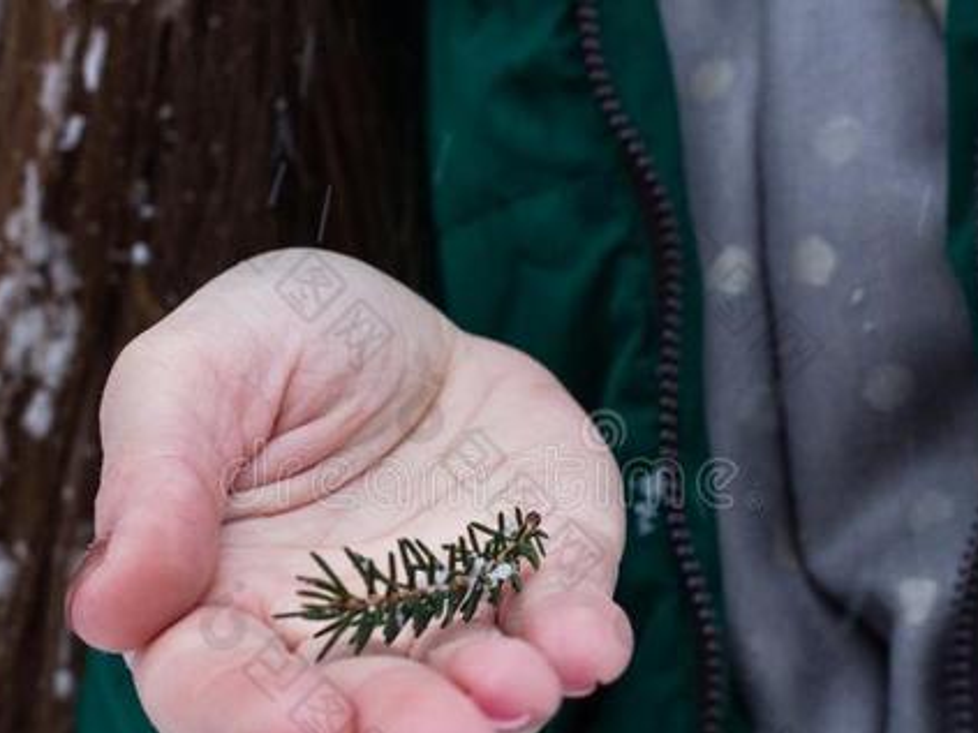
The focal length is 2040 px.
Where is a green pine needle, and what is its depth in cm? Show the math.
Position in the image: (419, 583)
Opposite edges: (276, 616), (546, 539)
Apparent span = sqrt((546 - 276)^2 + (616 - 539)^2) = 281 px
True span ≈ 4.5 cm
Distance from the camera = focal length * true span / apparent span = 2040 * 4.5 / 281 = 32.7 cm
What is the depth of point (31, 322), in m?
0.445
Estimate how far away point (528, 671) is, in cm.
29.9
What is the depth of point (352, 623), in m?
0.317
